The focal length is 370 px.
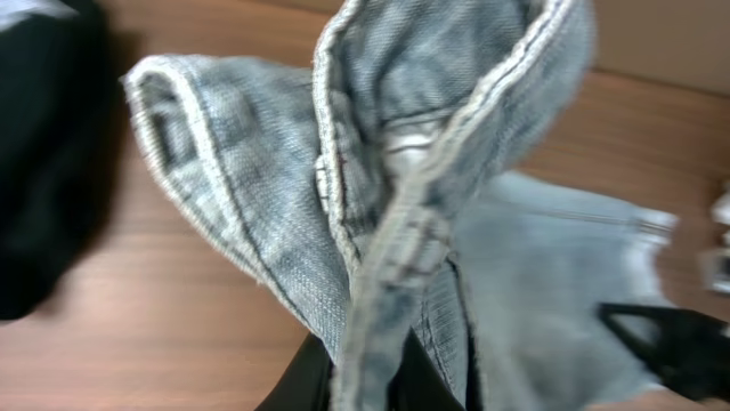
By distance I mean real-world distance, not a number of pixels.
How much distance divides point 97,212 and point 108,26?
0.567 feet

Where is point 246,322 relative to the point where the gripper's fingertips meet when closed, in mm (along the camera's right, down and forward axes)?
(-100, 65, 219)

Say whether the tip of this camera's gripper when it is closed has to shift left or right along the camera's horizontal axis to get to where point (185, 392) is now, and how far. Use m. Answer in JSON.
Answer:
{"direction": "left", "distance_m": 0.144}

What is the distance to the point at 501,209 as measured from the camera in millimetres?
364

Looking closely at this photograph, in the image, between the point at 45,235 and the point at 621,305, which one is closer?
the point at 45,235

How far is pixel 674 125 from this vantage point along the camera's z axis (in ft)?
1.52

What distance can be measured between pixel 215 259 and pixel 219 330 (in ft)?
0.19

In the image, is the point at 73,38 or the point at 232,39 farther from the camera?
the point at 232,39

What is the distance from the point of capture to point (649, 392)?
1.191ft

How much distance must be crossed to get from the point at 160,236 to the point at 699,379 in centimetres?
44.8

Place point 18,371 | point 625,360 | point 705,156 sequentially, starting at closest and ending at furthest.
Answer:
point 18,371, point 625,360, point 705,156

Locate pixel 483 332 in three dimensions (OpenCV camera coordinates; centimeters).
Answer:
(10.7, 11.5, 33.6)

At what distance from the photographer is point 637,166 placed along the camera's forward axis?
438 millimetres

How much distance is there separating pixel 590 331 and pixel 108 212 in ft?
1.49

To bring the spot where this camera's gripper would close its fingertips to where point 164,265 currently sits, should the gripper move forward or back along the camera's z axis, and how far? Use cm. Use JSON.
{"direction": "forward", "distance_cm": 21.4}

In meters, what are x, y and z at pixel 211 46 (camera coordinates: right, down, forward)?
(-0.148, -0.154, 0.353)

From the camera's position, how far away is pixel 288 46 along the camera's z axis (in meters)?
0.37

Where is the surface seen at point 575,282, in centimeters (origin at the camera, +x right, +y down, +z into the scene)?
(20.9, 7.6, 36.6)

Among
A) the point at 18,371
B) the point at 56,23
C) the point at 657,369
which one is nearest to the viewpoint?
the point at 56,23

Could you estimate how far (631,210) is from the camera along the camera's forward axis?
41.2cm

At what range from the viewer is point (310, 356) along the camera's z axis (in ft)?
0.24

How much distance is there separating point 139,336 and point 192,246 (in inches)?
3.18

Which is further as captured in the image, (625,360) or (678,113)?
(678,113)

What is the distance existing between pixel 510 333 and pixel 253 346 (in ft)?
0.76

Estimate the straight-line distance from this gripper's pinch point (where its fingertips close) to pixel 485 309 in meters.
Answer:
0.28

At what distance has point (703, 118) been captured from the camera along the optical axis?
476 mm

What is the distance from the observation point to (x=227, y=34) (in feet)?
1.18
